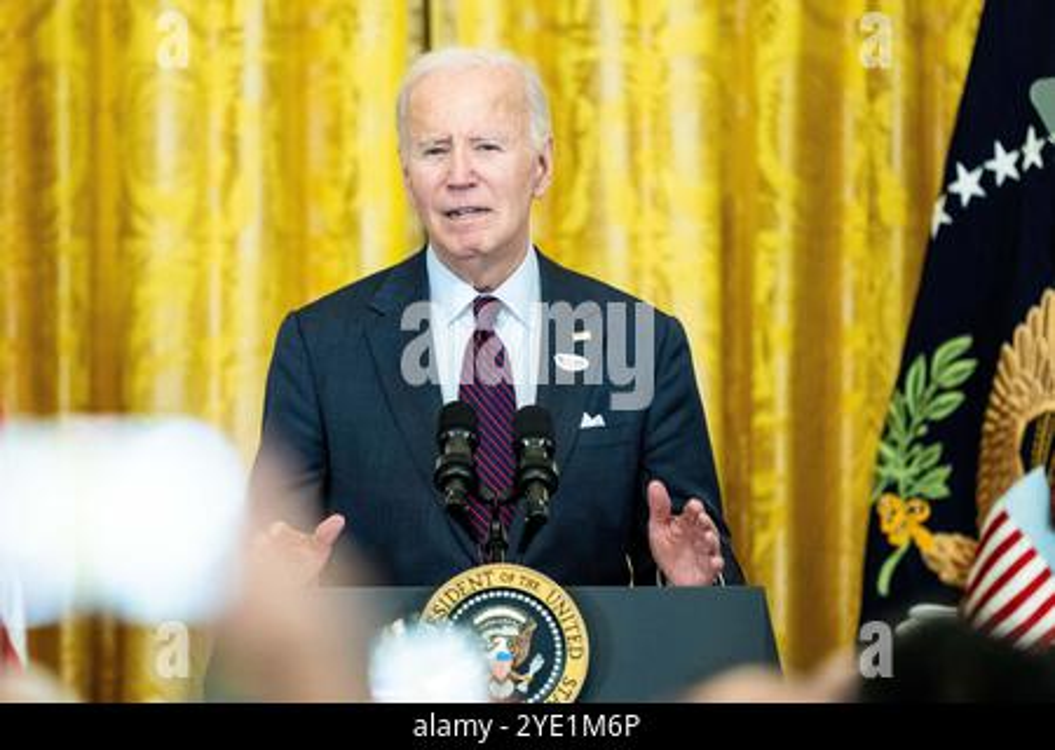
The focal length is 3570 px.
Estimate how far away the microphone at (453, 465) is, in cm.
487.5
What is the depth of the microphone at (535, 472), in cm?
489.5
